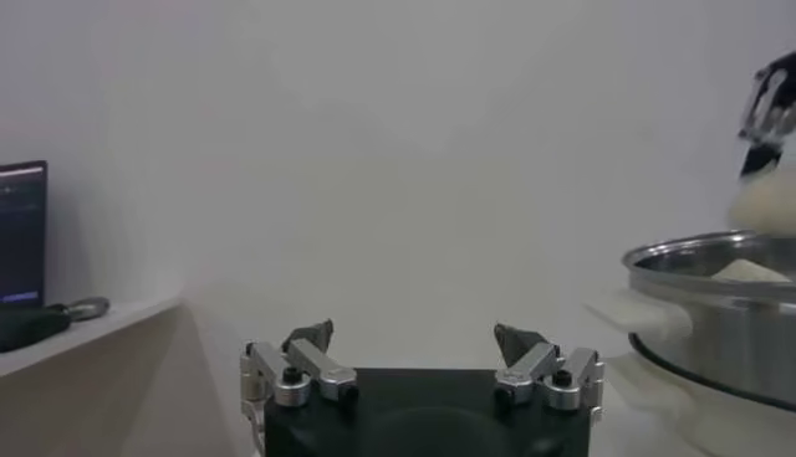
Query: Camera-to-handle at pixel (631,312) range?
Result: 11.7 inches
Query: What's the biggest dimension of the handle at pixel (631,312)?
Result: 2.9 inches
